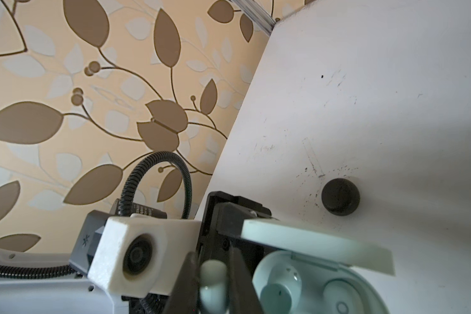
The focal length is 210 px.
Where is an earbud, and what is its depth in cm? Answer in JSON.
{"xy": [343, 305], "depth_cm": 8.8}
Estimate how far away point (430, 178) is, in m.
0.24
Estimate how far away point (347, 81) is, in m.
0.39
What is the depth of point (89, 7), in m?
0.55
